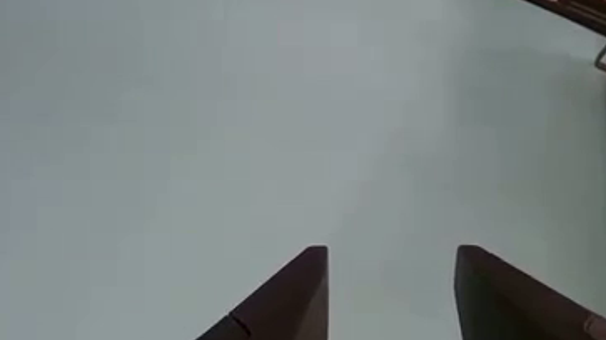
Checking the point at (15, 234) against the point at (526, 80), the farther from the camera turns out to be the point at (526, 80).
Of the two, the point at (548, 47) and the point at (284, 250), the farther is the point at (548, 47).
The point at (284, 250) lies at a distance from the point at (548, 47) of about 0.356 metres.
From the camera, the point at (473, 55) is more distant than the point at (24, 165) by 0.153 metres.
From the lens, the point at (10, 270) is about 0.289 metres away.
